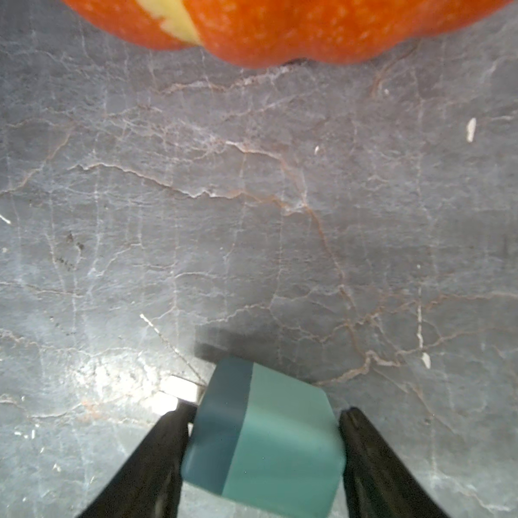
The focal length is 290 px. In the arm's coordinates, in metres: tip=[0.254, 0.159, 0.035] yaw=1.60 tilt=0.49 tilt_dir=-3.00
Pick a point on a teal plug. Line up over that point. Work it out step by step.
Teal plug: at (273, 443)
Going straight down, the gripper lands at: (264, 423)
Offset right in the picture ≈ 0.003 m
Offset up in the picture ≈ 0.000 m
Picture right, in the arm's axes = (cos(yaw), sin(yaw)) = (cos(1.60), sin(1.60)) = (-0.029, 1.000)
Picture up, in the arm's axes = (-sin(yaw), cos(yaw)) = (-1.000, -0.029)
Move = offset right · picture right + offset up · picture up = 0.003 · (-0.029, 1.000) + 0.000 · (-1.000, -0.029) = (0.000, 0.003) m
Goal = tip + move = (0.254, 0.159) + (0.000, 0.003) = (0.254, 0.162) m
Distance to move = √(0.000² + 0.003²) = 0.003 m
Lined up to begin with (within 0.02 m)? 0.003 < 0.02, so yes
